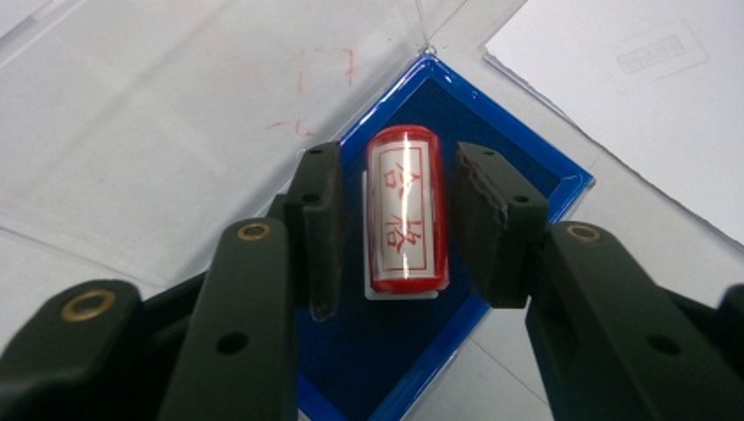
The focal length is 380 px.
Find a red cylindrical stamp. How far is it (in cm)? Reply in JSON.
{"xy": [406, 225], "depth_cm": 10.3}
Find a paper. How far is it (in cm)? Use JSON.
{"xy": [630, 65], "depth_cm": 17.0}
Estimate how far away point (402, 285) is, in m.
0.10
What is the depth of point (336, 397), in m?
0.13
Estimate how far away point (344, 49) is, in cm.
17.6
